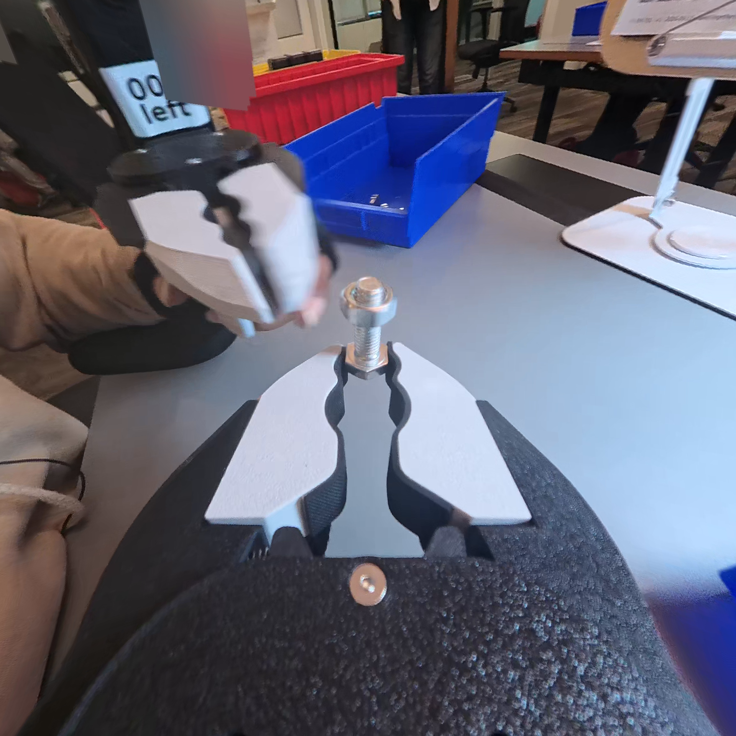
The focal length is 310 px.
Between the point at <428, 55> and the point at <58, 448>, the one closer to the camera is the point at <58, 448>.
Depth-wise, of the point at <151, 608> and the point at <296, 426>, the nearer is the point at <151, 608>.
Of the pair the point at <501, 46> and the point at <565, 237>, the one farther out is the point at <501, 46>.
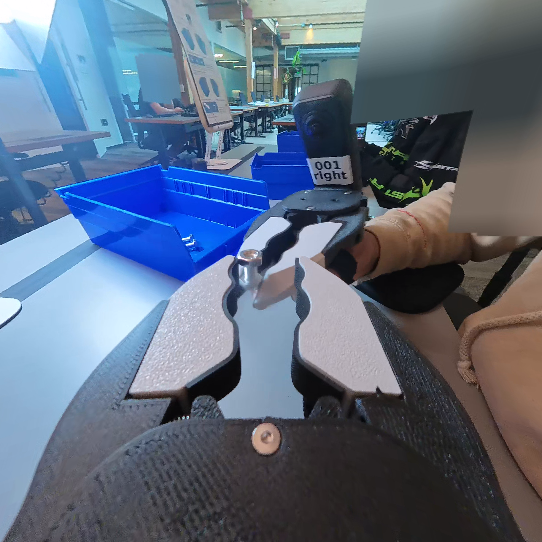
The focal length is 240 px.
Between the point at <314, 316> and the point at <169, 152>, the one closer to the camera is the point at <314, 316>.
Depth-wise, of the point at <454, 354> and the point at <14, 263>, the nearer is the point at <454, 354>.
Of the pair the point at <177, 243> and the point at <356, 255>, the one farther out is the point at <177, 243>.
